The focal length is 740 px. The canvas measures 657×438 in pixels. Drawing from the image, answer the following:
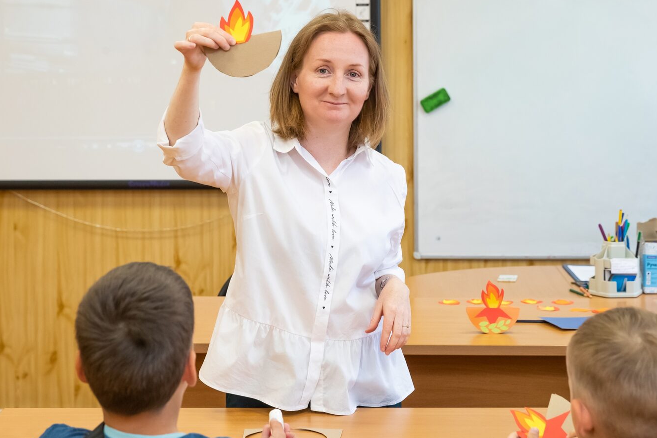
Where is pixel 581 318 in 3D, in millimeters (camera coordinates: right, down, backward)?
(744, 293, -2204)

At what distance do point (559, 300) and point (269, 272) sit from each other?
1396 mm

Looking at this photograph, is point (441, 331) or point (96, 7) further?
point (96, 7)

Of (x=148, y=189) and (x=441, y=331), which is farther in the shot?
(x=148, y=189)

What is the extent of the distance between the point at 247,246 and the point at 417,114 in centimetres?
222

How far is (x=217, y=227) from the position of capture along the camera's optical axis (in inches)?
138

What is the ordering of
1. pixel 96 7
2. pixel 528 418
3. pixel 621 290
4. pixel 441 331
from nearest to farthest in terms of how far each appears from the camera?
pixel 528 418 → pixel 441 331 → pixel 621 290 → pixel 96 7

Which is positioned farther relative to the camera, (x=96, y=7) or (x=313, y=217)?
(x=96, y=7)

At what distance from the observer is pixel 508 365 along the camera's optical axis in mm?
1963

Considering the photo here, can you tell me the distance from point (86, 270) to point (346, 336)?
7.89 feet

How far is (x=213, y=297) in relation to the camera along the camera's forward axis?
2.71 meters

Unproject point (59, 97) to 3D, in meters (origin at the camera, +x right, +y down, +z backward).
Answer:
(-1.24, -0.56, -3.41)

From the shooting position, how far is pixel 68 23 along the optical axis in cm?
339

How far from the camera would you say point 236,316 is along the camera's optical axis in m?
1.43

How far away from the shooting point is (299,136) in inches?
59.7

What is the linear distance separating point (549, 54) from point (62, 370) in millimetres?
2748

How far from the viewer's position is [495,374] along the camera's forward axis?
6.48ft

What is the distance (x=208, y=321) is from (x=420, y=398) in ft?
2.26

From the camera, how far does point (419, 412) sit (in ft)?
4.86

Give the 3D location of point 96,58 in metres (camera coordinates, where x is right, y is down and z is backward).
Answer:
(-1.07, -0.74, -3.41)

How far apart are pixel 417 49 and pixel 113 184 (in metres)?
1.55

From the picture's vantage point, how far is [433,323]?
217 cm

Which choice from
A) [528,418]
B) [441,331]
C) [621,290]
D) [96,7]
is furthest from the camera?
[96,7]
